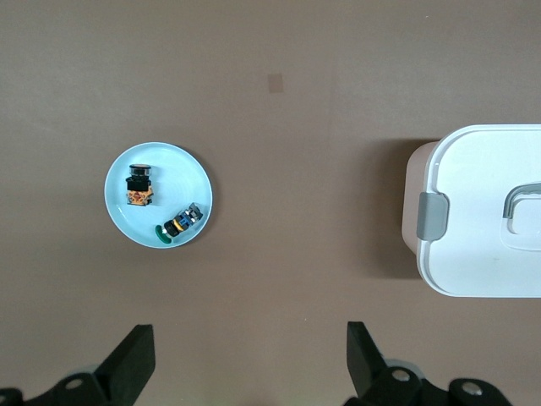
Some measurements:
Please work out how wide the blue plate at [123, 222] is. 18.7 cm
Work out how far the blue plate at [123, 222] is from the camera's viewpoint. 58.0 cm
Give the depth of the orange switch at [139, 188] relative to the camera. 54.7 cm
